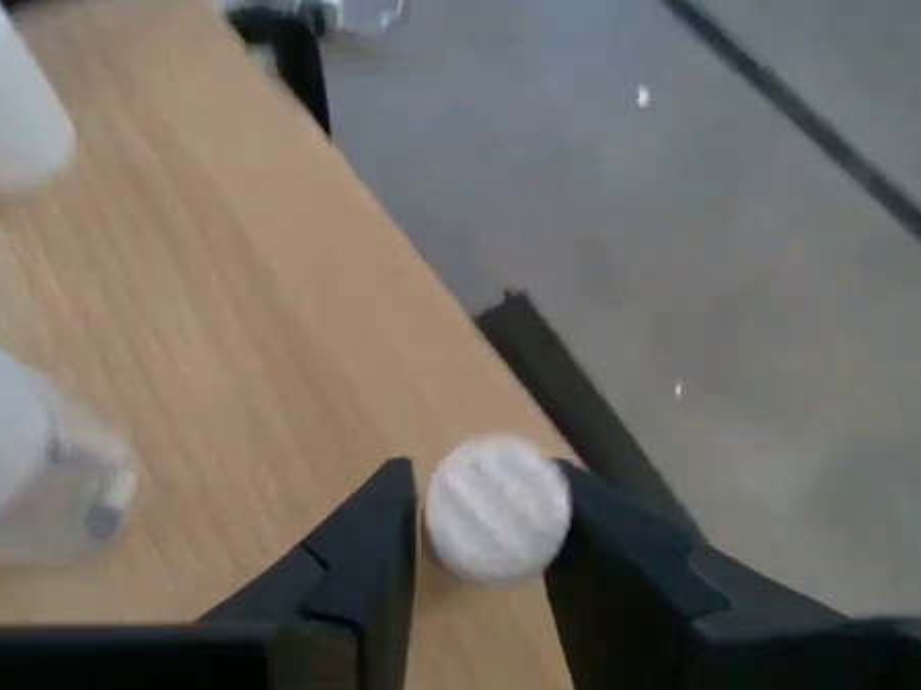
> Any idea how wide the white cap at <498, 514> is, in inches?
I'd put it at 0.7 in.
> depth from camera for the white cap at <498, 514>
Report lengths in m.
I'd say 0.084 m.
